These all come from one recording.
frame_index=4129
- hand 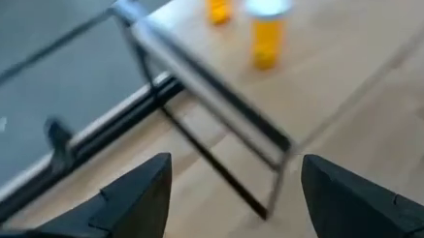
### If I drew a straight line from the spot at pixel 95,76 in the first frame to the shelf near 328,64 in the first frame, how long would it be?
Around 146.1 cm.

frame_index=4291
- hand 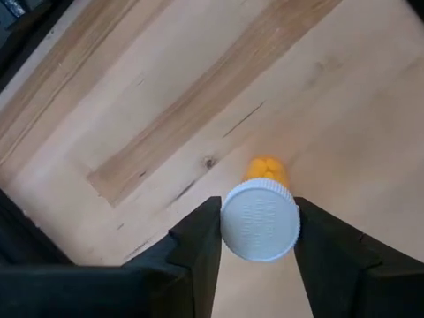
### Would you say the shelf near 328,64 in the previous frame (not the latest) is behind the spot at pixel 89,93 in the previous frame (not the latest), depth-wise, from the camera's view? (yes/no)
no

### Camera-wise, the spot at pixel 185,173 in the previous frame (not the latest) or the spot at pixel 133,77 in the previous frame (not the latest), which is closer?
The nearer one is the spot at pixel 185,173 in the previous frame (not the latest).

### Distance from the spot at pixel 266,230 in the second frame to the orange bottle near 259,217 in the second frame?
0.5 cm or so.

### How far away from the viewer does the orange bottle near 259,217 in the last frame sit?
The depth is 8.8 cm.

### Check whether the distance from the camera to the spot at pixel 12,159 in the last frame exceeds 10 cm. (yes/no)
yes

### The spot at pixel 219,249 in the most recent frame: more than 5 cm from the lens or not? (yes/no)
yes

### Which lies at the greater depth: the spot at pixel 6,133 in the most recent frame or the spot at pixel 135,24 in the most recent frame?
The farther one is the spot at pixel 6,133 in the most recent frame.

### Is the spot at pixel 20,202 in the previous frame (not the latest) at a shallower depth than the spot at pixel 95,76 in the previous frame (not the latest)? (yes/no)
yes

